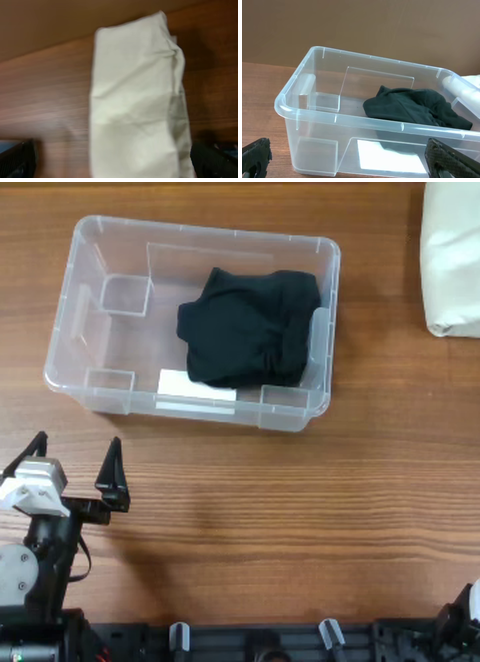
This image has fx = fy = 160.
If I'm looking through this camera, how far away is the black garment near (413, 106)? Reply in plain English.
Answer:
Roughly 0.376 metres from the viewpoint.
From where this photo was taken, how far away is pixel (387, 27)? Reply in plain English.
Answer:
I'd estimate 0.570 metres.
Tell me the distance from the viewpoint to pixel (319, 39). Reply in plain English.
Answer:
It's 0.545 metres away.
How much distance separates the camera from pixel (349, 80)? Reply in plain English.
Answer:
It's about 0.441 metres away.
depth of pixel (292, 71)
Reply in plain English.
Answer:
It's about 0.549 metres away.
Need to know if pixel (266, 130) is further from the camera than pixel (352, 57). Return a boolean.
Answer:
false
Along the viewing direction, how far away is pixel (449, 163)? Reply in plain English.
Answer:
Approximately 0.076 metres.
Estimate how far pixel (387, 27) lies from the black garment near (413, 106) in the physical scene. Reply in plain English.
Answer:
Roughly 0.320 metres in a straight line.
